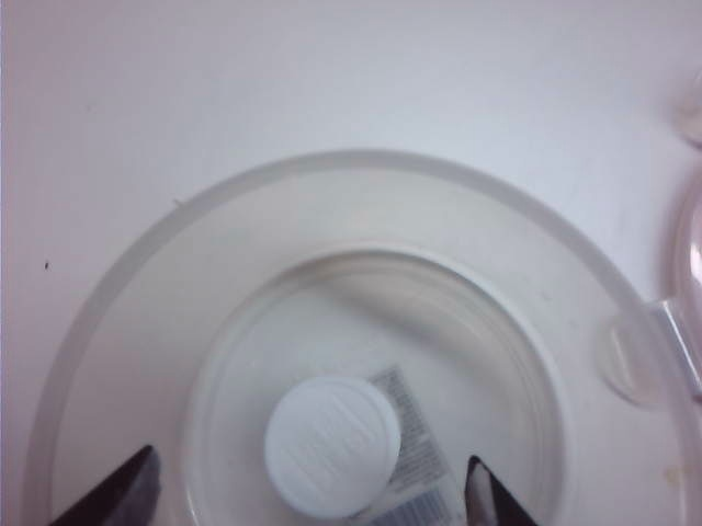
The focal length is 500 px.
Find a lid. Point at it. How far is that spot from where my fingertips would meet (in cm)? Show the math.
Where the fingertips would meet: at (310, 455), depth ≈ 9.6 cm
Lid: at (403, 273), depth ≈ 19.7 cm
Ahead = object depth - fingertip depth = 19.7 - 9.6 = 10.1 cm
Right of the fingertips ≈ 2.7 cm
Down from the fingertips ≈ -3.2 cm
Straight-line distance = sqrt(ahead^2 + right^2 + down^2) = sqrt(10.1^2 + 2.7^2 + (-3.2)^2) = 10.9 cm
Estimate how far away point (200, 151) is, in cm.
22.1
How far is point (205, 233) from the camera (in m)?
0.21
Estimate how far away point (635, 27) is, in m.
0.21
